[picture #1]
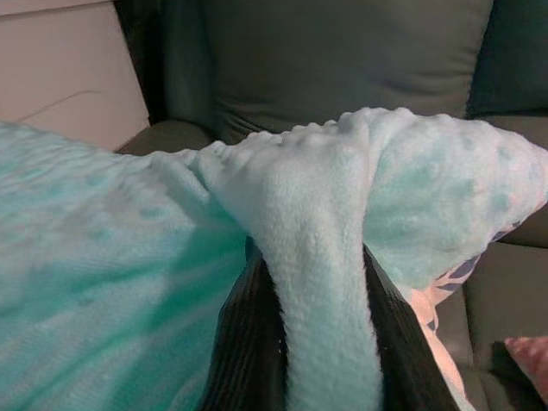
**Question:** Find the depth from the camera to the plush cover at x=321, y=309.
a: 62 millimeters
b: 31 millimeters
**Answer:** a: 62 millimeters

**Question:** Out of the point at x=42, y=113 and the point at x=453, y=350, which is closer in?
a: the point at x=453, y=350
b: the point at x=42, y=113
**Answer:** a: the point at x=453, y=350

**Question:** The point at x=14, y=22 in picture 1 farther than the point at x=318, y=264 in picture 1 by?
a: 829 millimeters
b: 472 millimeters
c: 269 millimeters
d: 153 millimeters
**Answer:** b: 472 millimeters

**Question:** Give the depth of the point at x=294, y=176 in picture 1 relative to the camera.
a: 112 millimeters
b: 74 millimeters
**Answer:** b: 74 millimeters

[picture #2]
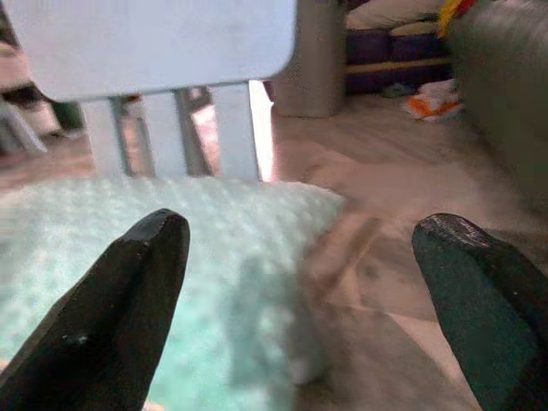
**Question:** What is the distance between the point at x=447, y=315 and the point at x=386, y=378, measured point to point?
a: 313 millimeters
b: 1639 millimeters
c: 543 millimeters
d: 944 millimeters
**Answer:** c: 543 millimeters

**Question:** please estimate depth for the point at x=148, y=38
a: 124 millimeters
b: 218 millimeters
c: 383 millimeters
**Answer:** c: 383 millimeters

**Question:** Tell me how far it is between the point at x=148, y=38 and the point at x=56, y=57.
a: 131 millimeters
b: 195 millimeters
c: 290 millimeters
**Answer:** a: 131 millimeters

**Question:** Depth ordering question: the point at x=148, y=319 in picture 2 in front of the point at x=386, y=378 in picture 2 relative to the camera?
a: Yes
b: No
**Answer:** a: Yes

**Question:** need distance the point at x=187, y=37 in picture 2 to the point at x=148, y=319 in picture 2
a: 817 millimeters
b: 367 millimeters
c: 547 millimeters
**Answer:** b: 367 millimeters

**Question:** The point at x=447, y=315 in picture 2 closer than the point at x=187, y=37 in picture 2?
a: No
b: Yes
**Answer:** b: Yes

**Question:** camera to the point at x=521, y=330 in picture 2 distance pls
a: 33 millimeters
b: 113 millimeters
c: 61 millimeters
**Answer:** c: 61 millimeters

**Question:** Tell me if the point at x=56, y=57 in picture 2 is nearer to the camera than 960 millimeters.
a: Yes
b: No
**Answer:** a: Yes

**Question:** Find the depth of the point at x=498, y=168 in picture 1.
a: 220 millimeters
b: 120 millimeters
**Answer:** b: 120 millimeters

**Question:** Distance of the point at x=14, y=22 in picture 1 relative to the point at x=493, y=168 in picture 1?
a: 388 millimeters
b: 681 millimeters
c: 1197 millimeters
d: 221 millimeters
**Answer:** b: 681 millimeters

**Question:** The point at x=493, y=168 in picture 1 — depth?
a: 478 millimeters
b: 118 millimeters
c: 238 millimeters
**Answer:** b: 118 millimeters

